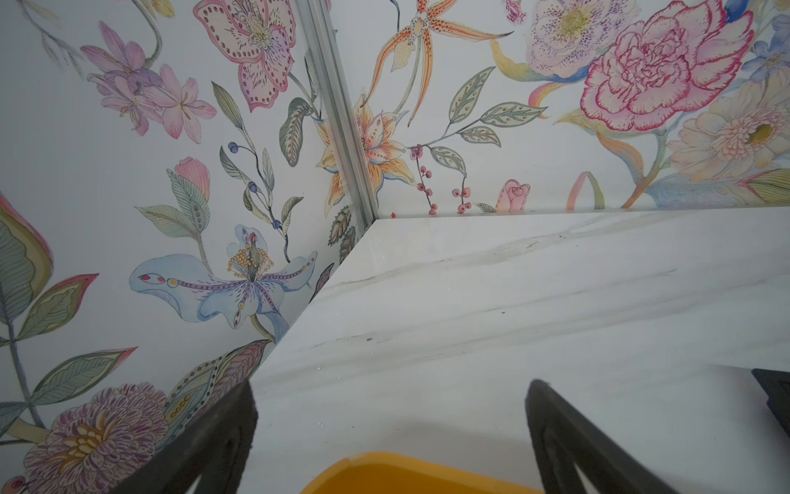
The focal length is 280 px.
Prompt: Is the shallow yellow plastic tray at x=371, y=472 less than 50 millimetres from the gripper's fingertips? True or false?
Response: False

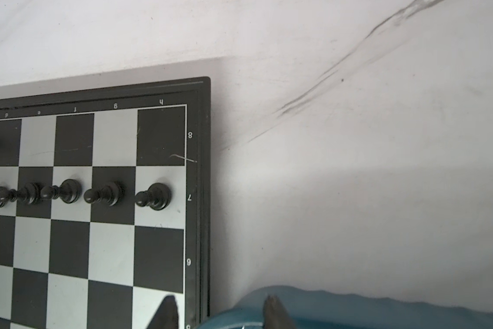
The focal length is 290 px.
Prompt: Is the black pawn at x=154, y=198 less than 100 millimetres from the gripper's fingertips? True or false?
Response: True

